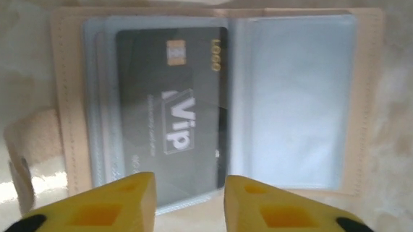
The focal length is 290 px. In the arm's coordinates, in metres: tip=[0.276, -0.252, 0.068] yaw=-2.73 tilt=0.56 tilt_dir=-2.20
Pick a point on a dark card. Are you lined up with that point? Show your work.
Dark card: at (167, 118)
Where the gripper would land: (144, 141)
Offset right in the image ≈ 0.011 m
Offset up in the image ≈ 0.010 m
Image right, in the arm's axes = (cos(yaw), sin(yaw)) = (cos(-2.73), sin(-2.73)) = (-0.916, -0.400)
Image up, in the arm's axes = (-sin(yaw), cos(yaw)) = (0.400, -0.916)
Move = offset right × image right + offset up × image up = 0.011 × (-0.916, -0.400) + 0.010 × (0.400, -0.916) = (-0.006, -0.014) m
Target = tip + move = (0.276, -0.252) + (-0.006, -0.014) = (0.270, -0.266) m
Length of the move = √((-0.006)² + (-0.014)²) = 0.015 m
Lined up (within 0.02 m)? 0.015 < 0.02, so yes
